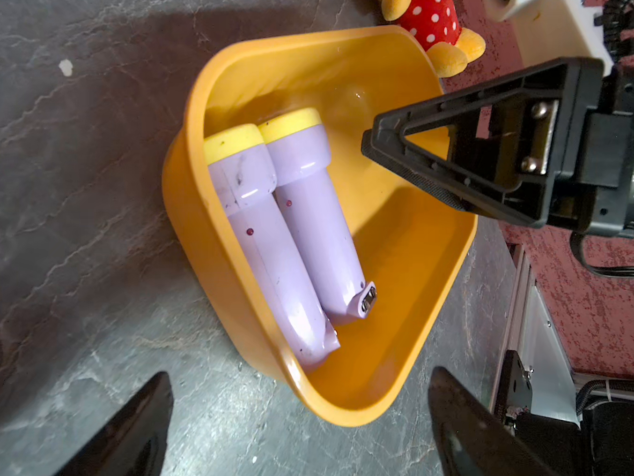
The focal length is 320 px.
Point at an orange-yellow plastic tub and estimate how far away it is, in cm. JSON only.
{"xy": [405, 263], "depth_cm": 23.0}
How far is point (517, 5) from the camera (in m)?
0.163
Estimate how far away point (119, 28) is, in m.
0.162
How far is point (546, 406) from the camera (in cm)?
47.0
